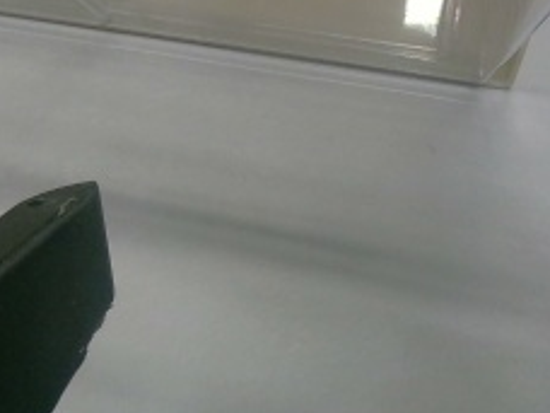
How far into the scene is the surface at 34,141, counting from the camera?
~16.9 cm.
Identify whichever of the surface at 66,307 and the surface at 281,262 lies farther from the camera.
The surface at 281,262.
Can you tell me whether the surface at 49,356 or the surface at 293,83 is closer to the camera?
The surface at 49,356.
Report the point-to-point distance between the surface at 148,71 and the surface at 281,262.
~8.5 cm.
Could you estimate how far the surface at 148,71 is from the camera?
~18.2 cm.
